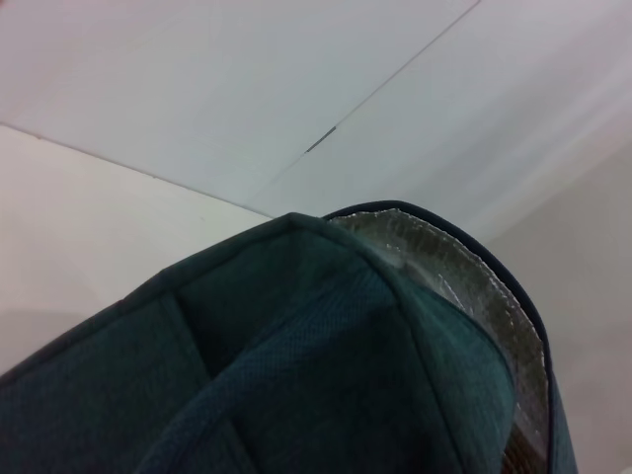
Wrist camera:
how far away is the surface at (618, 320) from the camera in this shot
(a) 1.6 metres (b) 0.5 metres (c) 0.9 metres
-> a
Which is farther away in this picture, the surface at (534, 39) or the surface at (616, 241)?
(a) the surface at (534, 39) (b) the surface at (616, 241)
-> b
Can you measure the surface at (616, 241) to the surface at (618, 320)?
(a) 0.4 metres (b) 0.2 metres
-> b
